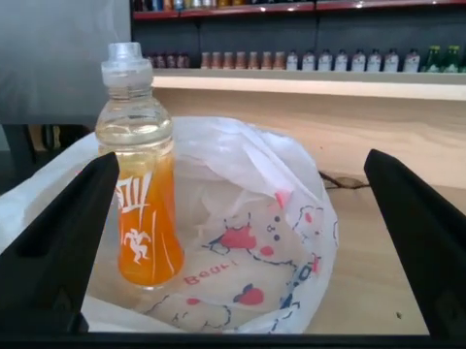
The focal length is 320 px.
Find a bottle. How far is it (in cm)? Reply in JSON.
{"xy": [135, 124], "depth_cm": 25.4}
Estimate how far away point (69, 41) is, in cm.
52.2
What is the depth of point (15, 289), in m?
0.064
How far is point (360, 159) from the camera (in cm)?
55.4
